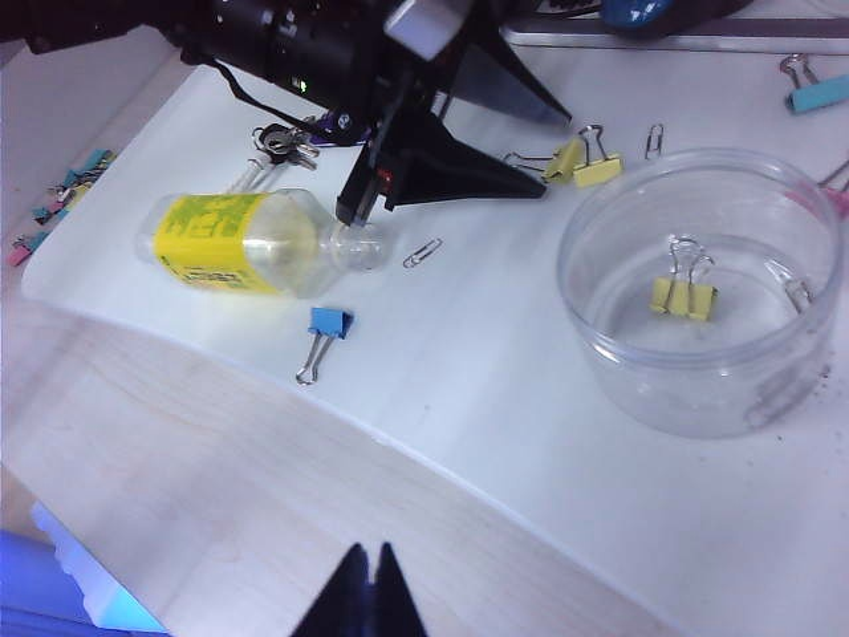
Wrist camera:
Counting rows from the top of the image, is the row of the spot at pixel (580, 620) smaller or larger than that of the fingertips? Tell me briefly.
The row number is larger for the spot at pixel (580, 620).
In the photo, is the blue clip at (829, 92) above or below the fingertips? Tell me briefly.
In the photo, the blue clip at (829, 92) is above the fingertips.
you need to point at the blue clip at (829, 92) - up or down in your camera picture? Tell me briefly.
Up, in its own frame.
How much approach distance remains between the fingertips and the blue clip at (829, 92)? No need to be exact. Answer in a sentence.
The blue clip at (829, 92) is 258mm ahead.
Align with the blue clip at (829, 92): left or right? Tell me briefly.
Going by the photo, right.
